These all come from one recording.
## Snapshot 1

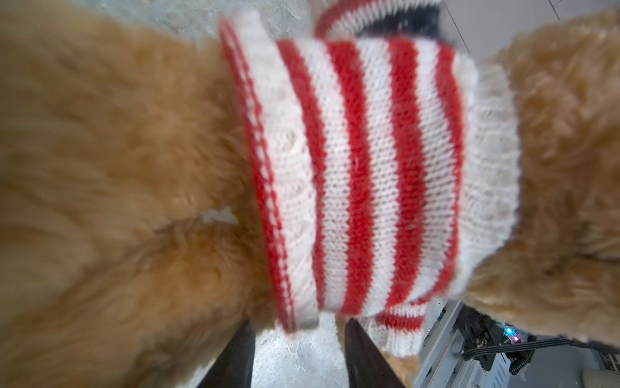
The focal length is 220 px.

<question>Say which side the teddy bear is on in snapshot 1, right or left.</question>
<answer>left</answer>
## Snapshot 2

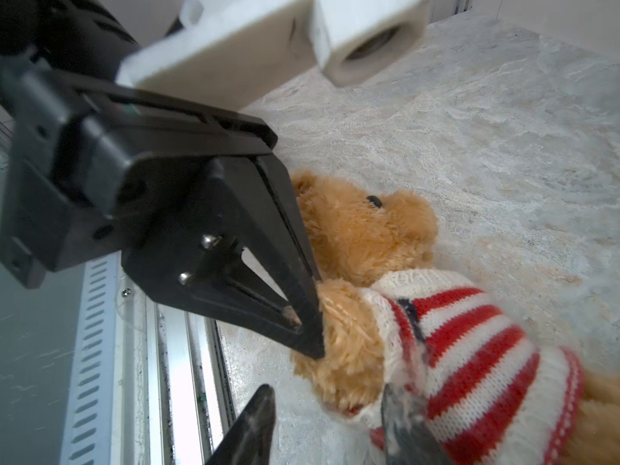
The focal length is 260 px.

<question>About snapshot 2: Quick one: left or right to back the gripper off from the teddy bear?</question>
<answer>left</answer>
